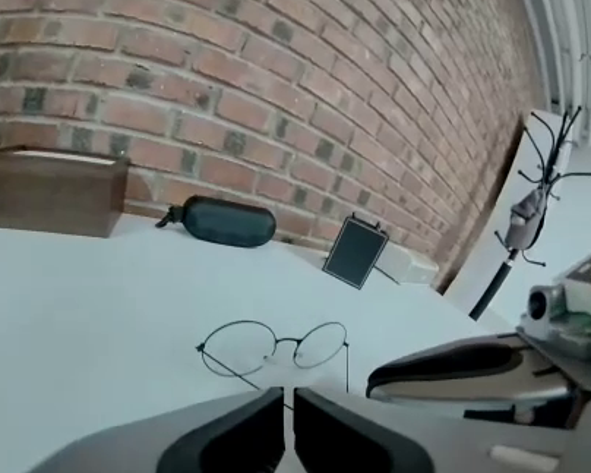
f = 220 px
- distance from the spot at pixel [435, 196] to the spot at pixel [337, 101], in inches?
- ~22.3 inches
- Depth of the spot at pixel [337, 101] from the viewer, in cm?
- ~46.1 centimeters
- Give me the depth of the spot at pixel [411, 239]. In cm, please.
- ~82.4 centimeters
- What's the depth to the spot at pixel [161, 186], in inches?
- ~14.3 inches
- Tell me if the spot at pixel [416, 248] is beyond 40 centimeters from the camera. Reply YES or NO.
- YES
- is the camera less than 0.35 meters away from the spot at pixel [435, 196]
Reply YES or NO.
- NO
